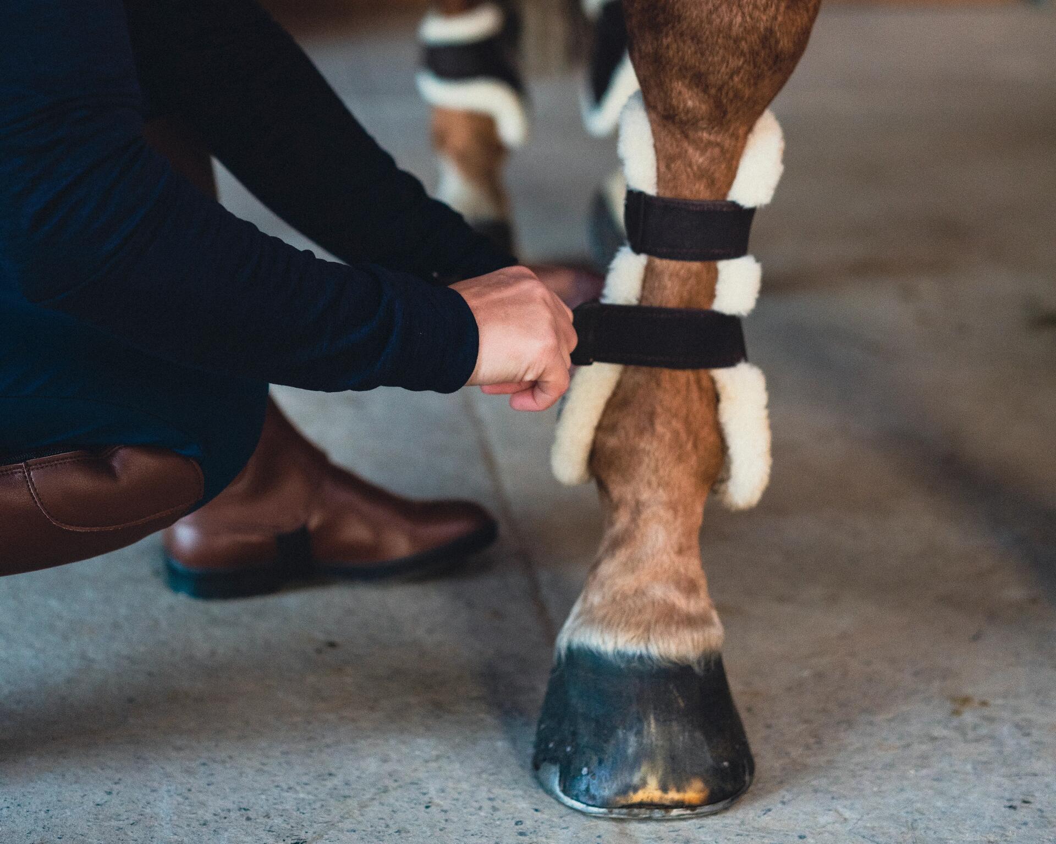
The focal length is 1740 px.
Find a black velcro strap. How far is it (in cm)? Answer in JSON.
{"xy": [657, 336], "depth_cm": 115.4}
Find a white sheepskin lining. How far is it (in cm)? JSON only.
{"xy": [727, 301], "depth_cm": 116.0}
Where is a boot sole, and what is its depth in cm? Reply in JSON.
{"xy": [317, 569], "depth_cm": 139.6}
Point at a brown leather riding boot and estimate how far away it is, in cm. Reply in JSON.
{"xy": [311, 527], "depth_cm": 136.8}
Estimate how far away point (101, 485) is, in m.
1.071
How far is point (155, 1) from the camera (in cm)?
119.2
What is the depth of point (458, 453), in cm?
162.7
